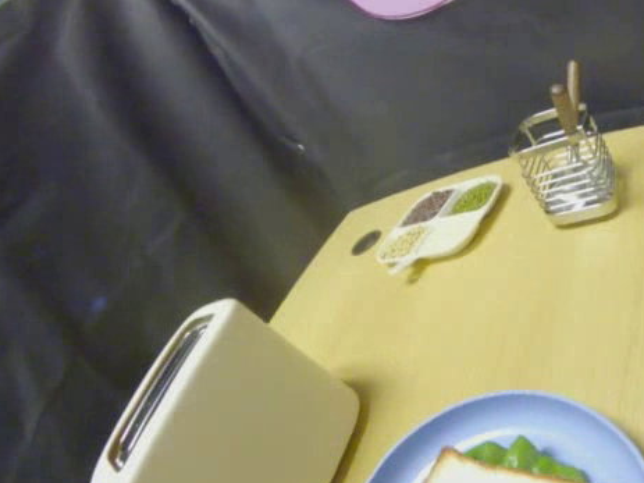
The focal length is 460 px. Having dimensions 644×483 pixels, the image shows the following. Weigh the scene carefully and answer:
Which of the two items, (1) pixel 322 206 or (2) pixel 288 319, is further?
(1) pixel 322 206

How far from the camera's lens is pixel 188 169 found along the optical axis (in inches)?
36.41

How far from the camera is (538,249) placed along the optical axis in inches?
15.86

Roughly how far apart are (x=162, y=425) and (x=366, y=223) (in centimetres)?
56.8

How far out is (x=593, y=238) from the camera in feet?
1.188

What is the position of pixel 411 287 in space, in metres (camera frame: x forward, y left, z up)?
(0.511, -0.102, -0.060)

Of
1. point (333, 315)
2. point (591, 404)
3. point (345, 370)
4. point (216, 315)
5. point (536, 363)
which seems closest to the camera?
point (591, 404)

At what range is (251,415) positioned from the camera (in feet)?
1.041

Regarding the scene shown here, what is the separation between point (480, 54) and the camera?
0.696 m

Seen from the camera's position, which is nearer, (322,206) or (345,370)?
(345,370)

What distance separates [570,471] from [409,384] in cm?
19.4

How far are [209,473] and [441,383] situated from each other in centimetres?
20.7

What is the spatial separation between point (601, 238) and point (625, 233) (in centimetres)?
2.3

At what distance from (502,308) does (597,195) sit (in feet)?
0.508

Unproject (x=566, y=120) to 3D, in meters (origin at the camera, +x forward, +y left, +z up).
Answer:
(0.332, -0.186, 0.126)

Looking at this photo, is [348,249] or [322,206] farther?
[322,206]

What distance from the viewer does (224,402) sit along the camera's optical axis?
1.012 feet

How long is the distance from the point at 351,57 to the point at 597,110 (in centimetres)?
46.6

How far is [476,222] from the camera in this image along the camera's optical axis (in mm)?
500

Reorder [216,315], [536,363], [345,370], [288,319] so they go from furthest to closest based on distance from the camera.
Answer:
1. [288,319]
2. [345,370]
3. [216,315]
4. [536,363]

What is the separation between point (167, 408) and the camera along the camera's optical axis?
0.932ft

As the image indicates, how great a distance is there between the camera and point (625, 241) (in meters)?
0.330

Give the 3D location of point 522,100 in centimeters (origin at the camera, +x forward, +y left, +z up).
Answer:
(70.9, -31.0, 29.4)
